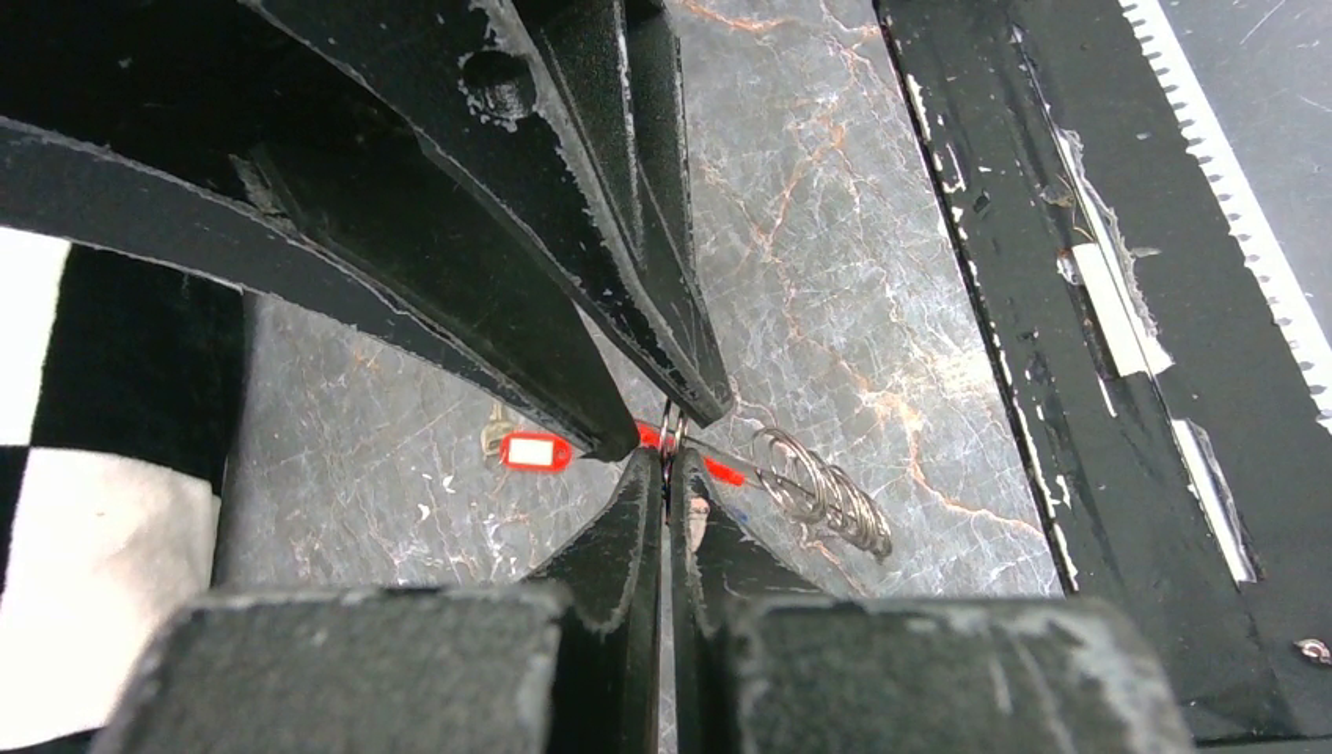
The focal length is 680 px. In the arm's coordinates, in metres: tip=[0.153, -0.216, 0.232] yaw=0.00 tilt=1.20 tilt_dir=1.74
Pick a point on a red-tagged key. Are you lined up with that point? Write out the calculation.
Red-tagged key: at (534, 451)
Spot straight below the gripper: (839, 526)
Gap right in the image ≈ -0.180 m
Gap up in the image ≈ 0.051 m
Image right, in the arm's axes = (cos(yaw), sin(yaw)) = (cos(0.00), sin(0.00)) = (1.000, 0.000)
Image up, in the arm's axes = (-sin(yaw), cos(yaw)) = (0.000, 1.000)
Move = gap right · image right + gap up · image up = -0.180 · (1.000, 0.000) + 0.051 · (0.000, 1.000) = (-0.180, 0.051) m
Goal = tip + move = (0.153, -0.216) + (-0.180, 0.051) = (-0.027, -0.165) m
Distance to move = √((-0.180)² + 0.051²) = 0.187 m
Lined up (within 0.02 m)? 0.187 ≥ 0.02, so no
